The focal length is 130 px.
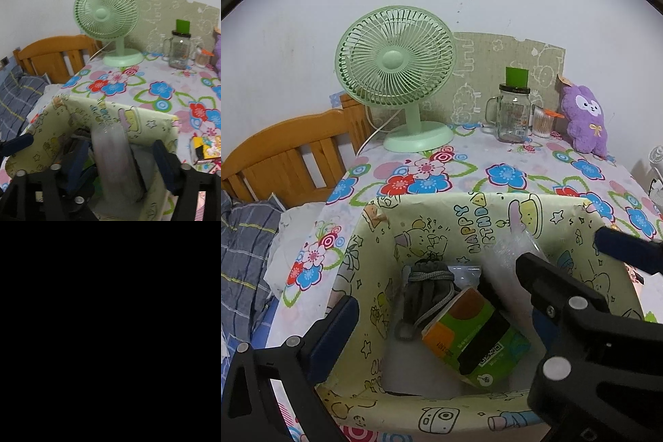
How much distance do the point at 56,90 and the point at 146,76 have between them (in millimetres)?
414

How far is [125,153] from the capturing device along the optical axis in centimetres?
16.2

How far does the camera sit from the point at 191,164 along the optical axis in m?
0.177

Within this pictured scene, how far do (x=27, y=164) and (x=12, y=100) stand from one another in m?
0.863

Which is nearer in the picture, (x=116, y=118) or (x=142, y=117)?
(x=142, y=117)

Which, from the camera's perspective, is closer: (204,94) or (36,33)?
(204,94)

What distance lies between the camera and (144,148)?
0.666ft

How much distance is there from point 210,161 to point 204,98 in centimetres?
19.7

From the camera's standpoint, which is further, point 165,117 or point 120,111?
point 120,111

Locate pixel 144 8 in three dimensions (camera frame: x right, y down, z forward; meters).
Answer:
(0.137, -0.440, 0.394)

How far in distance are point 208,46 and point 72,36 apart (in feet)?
2.287

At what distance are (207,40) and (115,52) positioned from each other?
1.414ft

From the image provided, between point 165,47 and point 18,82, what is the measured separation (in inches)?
43.95

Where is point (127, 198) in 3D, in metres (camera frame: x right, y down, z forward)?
(0.020, 0.113, 0.131)

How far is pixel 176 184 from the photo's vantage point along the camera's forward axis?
6.0 centimetres

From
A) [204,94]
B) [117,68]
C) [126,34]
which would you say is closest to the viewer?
[204,94]

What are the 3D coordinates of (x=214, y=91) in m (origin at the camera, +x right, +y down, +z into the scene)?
(0.330, -0.062, 0.296)

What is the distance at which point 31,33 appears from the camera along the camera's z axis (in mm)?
688

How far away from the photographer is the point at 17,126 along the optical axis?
659 millimetres

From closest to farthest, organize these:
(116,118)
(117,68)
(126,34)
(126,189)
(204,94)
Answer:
(126,189) → (116,118) → (204,94) → (126,34) → (117,68)

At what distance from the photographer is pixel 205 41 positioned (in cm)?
37.2

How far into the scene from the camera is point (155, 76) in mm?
384

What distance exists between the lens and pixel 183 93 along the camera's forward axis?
0.309 metres
